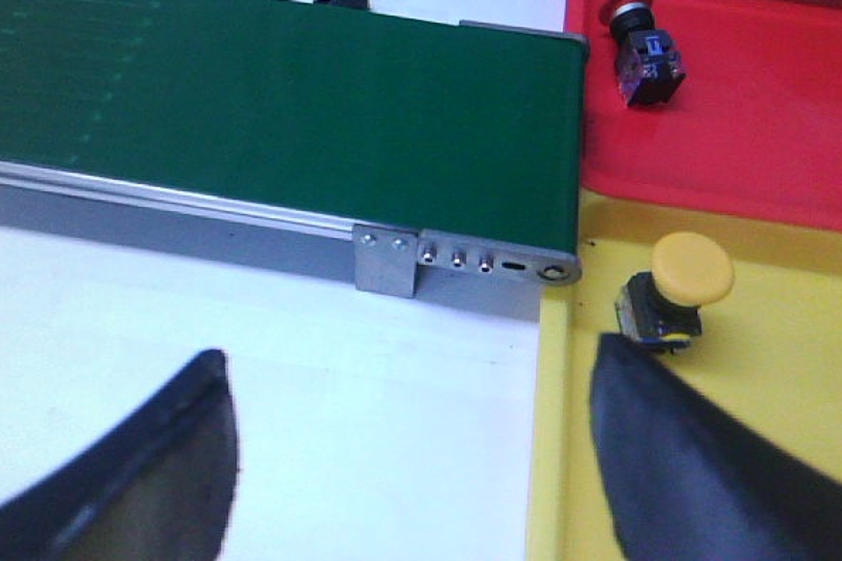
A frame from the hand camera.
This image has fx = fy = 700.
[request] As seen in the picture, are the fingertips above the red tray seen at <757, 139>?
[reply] no
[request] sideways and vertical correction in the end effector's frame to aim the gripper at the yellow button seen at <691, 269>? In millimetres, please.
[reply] right 127, down 71
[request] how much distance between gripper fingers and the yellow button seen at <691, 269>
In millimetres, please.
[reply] 244
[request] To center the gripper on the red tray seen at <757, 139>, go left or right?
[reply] right
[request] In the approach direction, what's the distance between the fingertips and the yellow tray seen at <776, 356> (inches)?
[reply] 9.2
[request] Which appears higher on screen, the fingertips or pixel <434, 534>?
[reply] the fingertips
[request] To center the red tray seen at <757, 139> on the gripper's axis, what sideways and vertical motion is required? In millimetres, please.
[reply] right 227, down 52
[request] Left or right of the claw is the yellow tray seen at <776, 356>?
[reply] right
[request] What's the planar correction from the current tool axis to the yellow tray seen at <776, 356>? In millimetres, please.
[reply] right 197, down 140
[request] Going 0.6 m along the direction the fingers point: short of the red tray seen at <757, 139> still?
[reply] no
